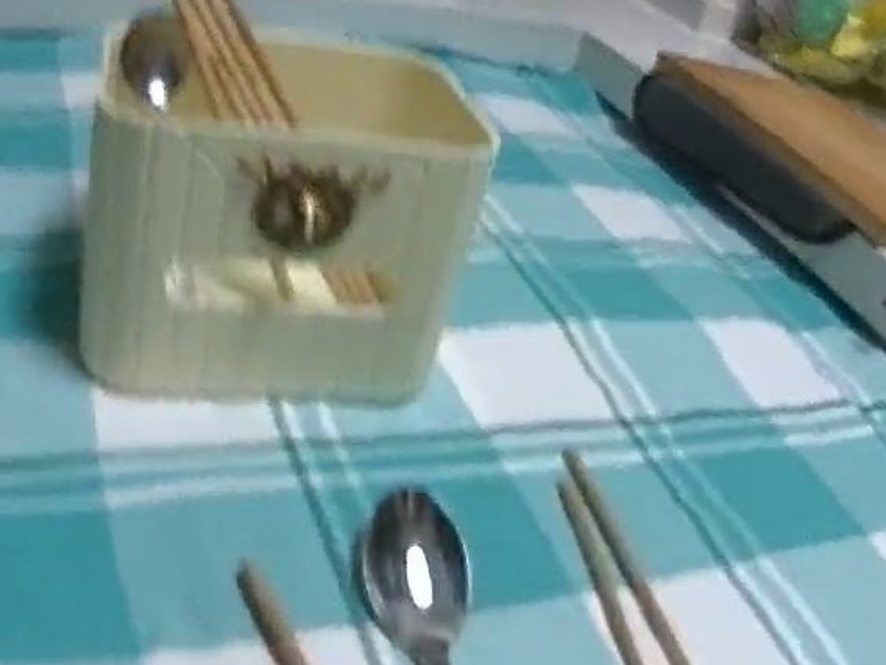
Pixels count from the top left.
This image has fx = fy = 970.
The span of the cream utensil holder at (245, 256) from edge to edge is 155 millimeters.
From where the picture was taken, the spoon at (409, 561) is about 338 millimeters away.
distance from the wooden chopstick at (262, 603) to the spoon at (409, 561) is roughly 54 millimeters
